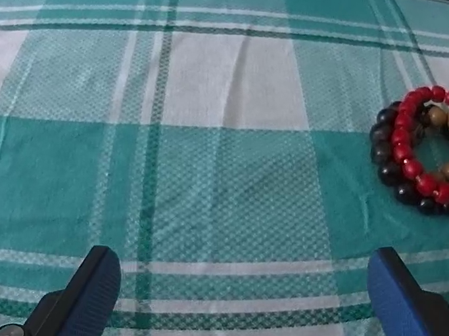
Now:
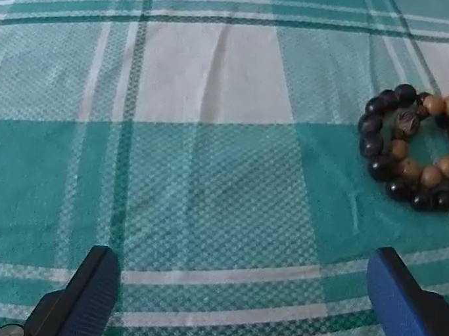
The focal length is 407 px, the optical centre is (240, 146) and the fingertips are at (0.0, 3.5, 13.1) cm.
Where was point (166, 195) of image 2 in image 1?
[192, 193]
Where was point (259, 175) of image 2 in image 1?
[278, 177]
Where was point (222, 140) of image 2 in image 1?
[243, 144]
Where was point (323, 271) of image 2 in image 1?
[336, 266]
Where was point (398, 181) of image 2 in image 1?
[405, 185]
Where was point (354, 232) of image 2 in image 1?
[365, 231]
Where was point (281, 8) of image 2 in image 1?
[297, 22]
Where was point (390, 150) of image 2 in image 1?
[399, 157]
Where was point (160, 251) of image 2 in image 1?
[186, 243]
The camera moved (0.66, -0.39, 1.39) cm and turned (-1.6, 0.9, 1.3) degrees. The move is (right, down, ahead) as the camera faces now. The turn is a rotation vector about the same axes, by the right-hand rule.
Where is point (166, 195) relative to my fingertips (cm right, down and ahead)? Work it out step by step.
Match in image 1: (192, 193)
Lens distortion: small
Without the rotation = (192, 193) rotated by (1.6, -0.9, -1.3) degrees = (187, 183)
Shift in x = 187 - 166 = 21 px
Pixels from centre = 187 - 240 = -53 px
Depth = (focal length * move right - pixels from centre * move ahead) / shift = (407 * 0.66 - (-53) * 1.39) / 21 = (268.62 - (-73.67)) / 21 = 342.29 / 21 = 16.3 cm
Right of the camera = (x - centre x) * depth / focal length = (166 - 240) * 16.3 / 407 = -3.0 cm
Down from the camera = (y - centre y) * depth / focal length = (195 - 146) * 16.3 / 407 = 2.0 cm
Offset = (right, down, depth) - fingertips = (-3.0, 2.0, 16.3) - (0.0, 3.5, 13.1) = (-3.0, -1.5, 3.2) cm
Between the fingers? no
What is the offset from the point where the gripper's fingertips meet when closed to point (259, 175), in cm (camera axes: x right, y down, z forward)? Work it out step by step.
Match in image 1: (278, 177)
Lens distortion: small
Without the rotation = (278, 177) rotated by (1.6, -0.9, -1.3) degrees = (272, 165)
Shift in x = 272 - 259 = 13 px
Pixels from centre = 272 - 240 = 32 px
Depth = (focal length * move right - pixels from centre * move ahead) / shift = (407 * 0.66 - 32 * 1.39) / 13 = (268.62 - 44.48) / 13 = 224.14 / 13 = 17.2 cm
Right of the camera = (x - centre x) * depth / focal length = (259 - 240) * 17.2 / 407 = 0.8 cm
Down from the camera = (y - centre y) * depth / focal length = (175 - 146) * 17.2 / 407 = 1.2 cm
Offset = (right, down, depth) - fingertips = (0.8, 1.2, 17.2) - (0.0, 3.5, 13.1) = (0.8, -2.3, 4.1) cm
Between the fingers? no
